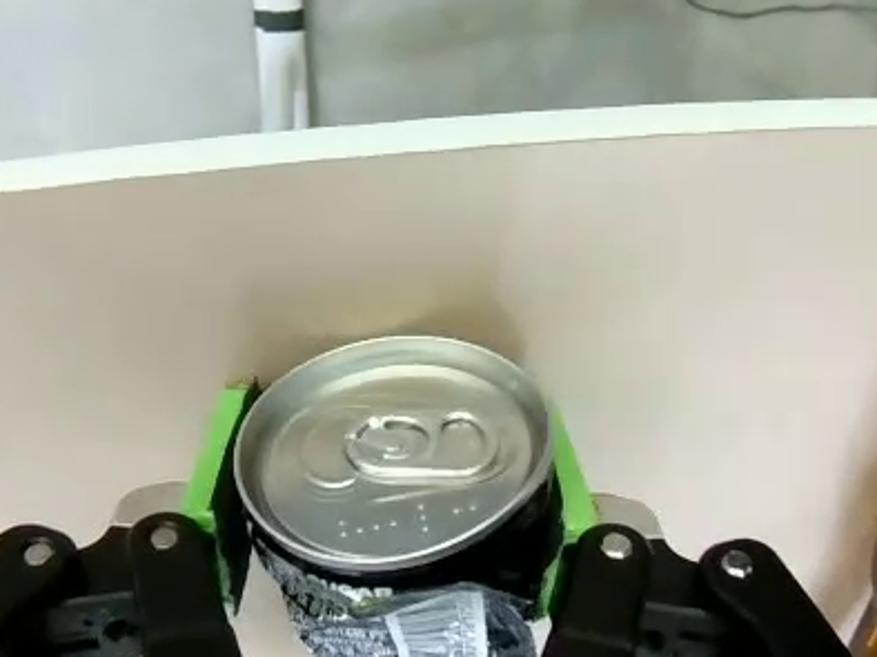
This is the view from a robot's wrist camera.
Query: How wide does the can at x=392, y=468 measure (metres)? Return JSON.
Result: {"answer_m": 0.051}
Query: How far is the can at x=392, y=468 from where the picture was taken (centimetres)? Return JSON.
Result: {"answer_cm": 12.5}
